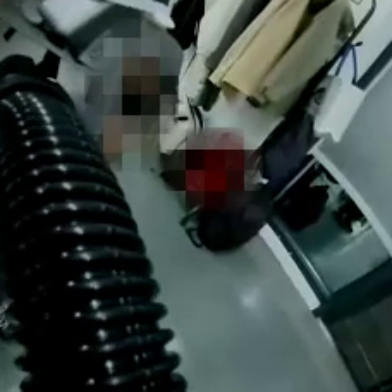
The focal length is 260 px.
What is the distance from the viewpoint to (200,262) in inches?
59.08

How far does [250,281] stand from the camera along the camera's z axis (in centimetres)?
162.1

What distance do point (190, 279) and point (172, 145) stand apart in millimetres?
909

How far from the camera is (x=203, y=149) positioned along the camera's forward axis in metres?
1.695

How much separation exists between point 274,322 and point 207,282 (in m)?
0.515

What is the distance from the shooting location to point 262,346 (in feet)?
4.273

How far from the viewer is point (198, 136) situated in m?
1.788

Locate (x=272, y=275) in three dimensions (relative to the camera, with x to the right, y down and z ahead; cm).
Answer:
(55.2, 53.5, 178.7)

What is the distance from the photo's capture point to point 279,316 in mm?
1540

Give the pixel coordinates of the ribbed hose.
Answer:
[93, 304]

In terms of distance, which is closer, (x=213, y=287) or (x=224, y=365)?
(x=224, y=365)

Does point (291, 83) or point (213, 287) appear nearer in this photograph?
point (291, 83)

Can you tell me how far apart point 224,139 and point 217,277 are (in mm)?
818

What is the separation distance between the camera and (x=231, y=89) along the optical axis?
133.5 cm

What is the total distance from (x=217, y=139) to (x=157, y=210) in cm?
57.4

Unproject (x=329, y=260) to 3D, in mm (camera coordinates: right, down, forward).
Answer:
(972, 416, 1814)

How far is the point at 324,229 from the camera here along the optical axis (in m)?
1.868

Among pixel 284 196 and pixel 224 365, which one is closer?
pixel 224 365
